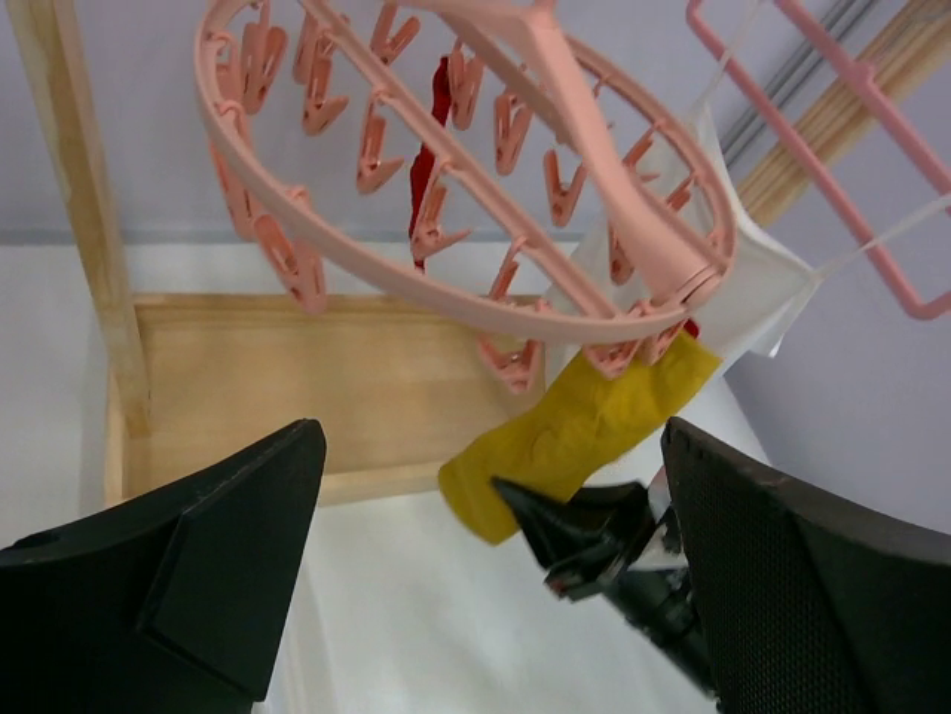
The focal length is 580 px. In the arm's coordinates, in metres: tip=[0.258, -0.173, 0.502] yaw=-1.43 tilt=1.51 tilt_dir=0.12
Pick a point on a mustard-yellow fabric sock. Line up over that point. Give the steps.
Mustard-yellow fabric sock: pixel (589, 420)
Where the gripper would land: (296, 677)
Gap right in the picture: about 0.137 m
Gap up in the picture: about 0.126 m
Picture right, in the arm's axes = (cos(yaw), sin(yaw)) = (cos(-1.43), sin(-1.43)) = (0.140, -0.990)
Picture up, in the arm's axes = (-sin(yaw), cos(yaw)) = (0.990, 0.140)
Move = gap right * picture right + gap up * picture up = 0.137 * (0.140, -0.990) + 0.126 * (0.990, 0.140) = (0.144, -0.118) m
Target = tip + move = (0.258, -0.173) + (0.144, -0.118) = (0.402, -0.291) m
Length of the move = sqrt(0.144^2 + (-0.118)^2) = 0.186 m
Lined up to begin with (within 0.02 m)? 0.186 >= 0.02, so no
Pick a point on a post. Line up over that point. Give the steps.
Post: pixel (48, 51)
Where the gripper would land: (296, 677)
Gap right in the picture: about -0.184 m
Gap up in the picture: about 0.183 m
Picture right, in the arm's axes = (cos(yaw), sin(yaw)) = (cos(-1.43), sin(-1.43)) = (0.140, -0.990)
Picture up, in the arm's axes = (-sin(yaw), cos(yaw)) = (0.990, 0.140)
Move = gap right * picture right + gap up * picture up = -0.184 * (0.140, -0.990) + 0.183 * (0.990, 0.140) = (0.155, 0.208) m
Target = tip + move = (0.258, -0.173) + (0.155, 0.208) = (0.413, 0.035) m
Length of the move = sqrt(0.155^2 + 0.208^2) = 0.259 m
Lined up to begin with (within 0.02 m)? 0.259 >= 0.02, so no
